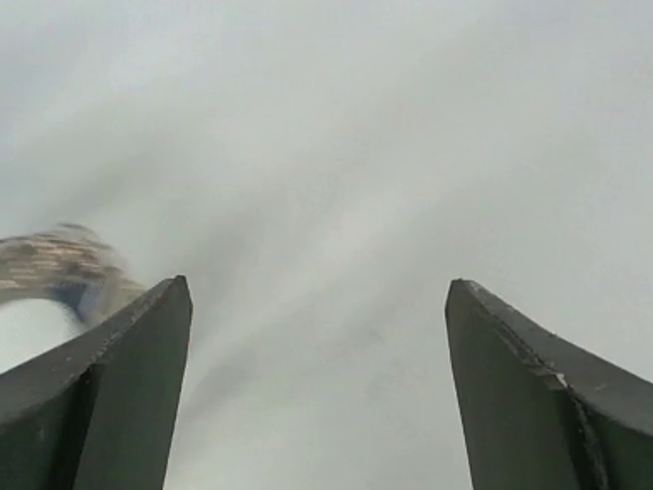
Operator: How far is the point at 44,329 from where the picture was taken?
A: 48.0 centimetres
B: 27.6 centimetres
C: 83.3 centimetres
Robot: A
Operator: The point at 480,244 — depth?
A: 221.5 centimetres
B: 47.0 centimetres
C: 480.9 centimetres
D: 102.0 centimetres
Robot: B
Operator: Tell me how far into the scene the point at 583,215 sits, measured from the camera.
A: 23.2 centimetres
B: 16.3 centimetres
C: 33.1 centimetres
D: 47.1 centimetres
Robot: D
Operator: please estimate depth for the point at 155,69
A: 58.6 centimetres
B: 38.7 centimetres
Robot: A
